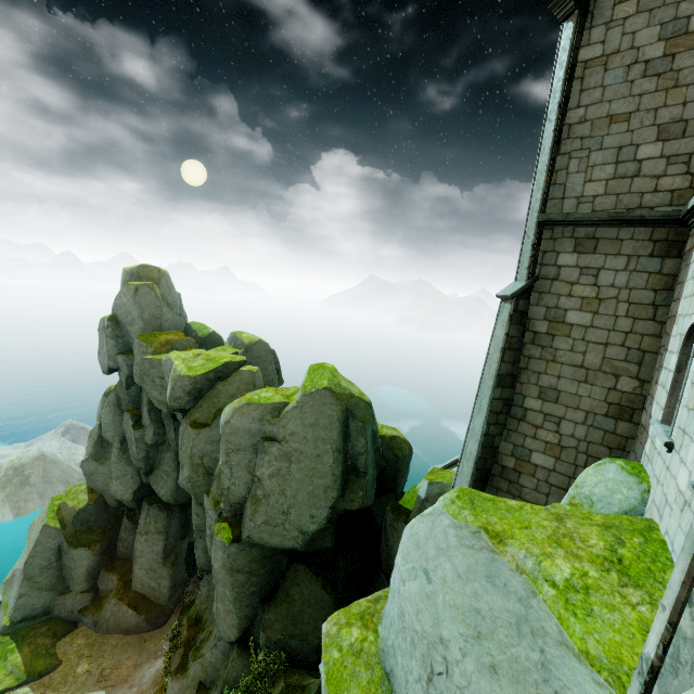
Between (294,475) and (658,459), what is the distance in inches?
340

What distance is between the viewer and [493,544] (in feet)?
16.2

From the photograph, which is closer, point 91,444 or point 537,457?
point 537,457

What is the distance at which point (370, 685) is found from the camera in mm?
5801

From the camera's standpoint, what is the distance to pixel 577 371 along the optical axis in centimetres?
895

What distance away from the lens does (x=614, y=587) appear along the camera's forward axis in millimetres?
4180

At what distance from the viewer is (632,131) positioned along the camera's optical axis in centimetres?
798

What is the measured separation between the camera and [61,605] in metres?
19.8

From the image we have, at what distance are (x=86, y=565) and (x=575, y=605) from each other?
25.7 meters

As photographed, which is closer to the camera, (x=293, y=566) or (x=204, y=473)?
(x=293, y=566)

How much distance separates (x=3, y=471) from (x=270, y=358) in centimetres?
5028

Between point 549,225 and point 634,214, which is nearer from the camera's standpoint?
point 634,214

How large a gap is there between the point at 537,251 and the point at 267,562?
12.5 meters

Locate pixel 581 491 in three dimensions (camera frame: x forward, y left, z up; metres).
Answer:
(7.17, -4.85, -2.99)

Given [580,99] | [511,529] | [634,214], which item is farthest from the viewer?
[580,99]

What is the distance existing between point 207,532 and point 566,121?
1721 cm

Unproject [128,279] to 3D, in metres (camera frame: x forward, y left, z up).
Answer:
(19.20, 12.09, 3.75)

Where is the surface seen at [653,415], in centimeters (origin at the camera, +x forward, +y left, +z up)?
(718, -634, -142)

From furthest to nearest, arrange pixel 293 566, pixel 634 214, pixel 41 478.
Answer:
pixel 41 478
pixel 293 566
pixel 634 214

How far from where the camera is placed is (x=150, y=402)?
717 inches

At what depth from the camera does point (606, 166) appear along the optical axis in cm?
828

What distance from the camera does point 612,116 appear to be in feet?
26.8

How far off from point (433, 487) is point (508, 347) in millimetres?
5241
